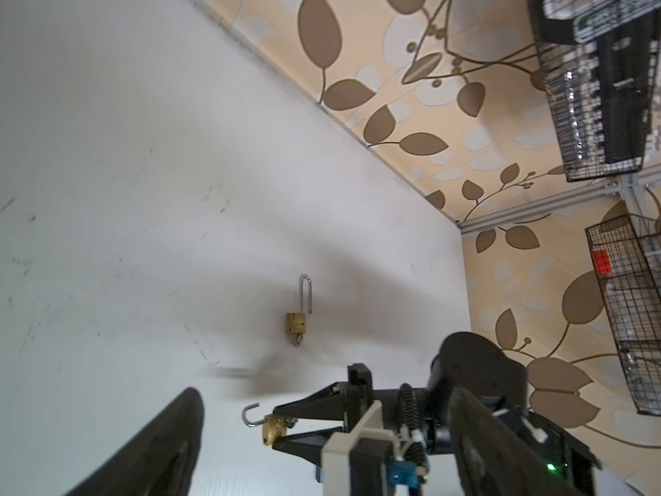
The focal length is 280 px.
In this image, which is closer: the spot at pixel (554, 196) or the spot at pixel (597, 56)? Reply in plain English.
Measured from the camera, the closer of the spot at pixel (554, 196) and the spot at pixel (597, 56) is the spot at pixel (597, 56).
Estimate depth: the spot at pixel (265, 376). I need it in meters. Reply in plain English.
Relative to the camera, the spot at pixel (265, 376) sits at a depth of 0.350 m.
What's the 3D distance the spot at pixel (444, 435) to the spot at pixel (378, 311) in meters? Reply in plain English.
The spot at pixel (444, 435) and the spot at pixel (378, 311) sit about 0.283 m from each other.
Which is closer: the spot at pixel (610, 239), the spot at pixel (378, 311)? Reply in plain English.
Between the spot at pixel (378, 311) and the spot at pixel (610, 239), the nearer to the camera turns out to be the spot at pixel (378, 311).
